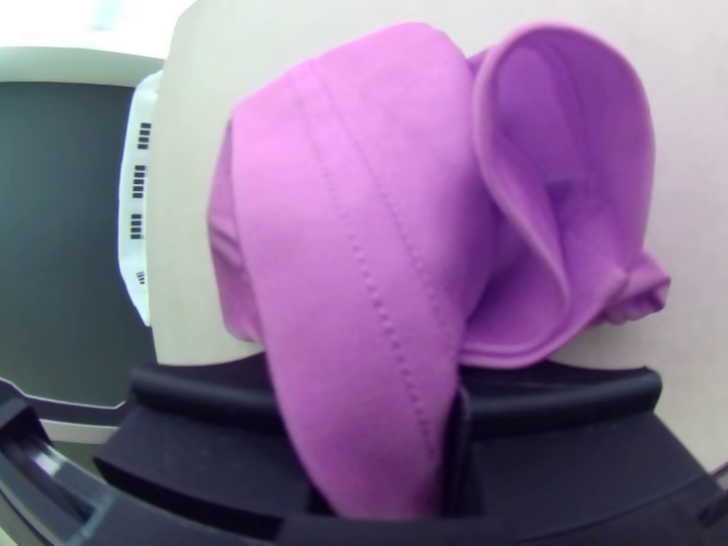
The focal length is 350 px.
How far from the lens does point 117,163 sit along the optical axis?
3.357ft

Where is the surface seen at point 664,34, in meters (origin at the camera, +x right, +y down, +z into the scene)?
(0.121, -0.094, 0.074)

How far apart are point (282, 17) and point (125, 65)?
1016mm

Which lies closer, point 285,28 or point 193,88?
point 285,28

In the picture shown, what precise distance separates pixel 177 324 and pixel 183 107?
0.323 m

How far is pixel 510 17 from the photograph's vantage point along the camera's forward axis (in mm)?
120

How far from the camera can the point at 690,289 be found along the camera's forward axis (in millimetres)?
90

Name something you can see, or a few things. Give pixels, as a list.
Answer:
- t-shirt [357,203]

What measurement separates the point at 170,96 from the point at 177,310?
340mm

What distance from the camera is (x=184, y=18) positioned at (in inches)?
16.72

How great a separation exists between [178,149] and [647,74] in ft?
1.658

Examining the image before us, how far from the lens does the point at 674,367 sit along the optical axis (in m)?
0.096

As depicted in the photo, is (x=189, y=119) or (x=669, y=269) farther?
(x=189, y=119)

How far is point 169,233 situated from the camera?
0.462 m

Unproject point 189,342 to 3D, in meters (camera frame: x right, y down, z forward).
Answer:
(-0.256, 0.107, 0.459)

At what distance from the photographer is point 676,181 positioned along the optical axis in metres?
0.088

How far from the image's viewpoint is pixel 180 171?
1.333 feet

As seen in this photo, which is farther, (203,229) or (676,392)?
(203,229)
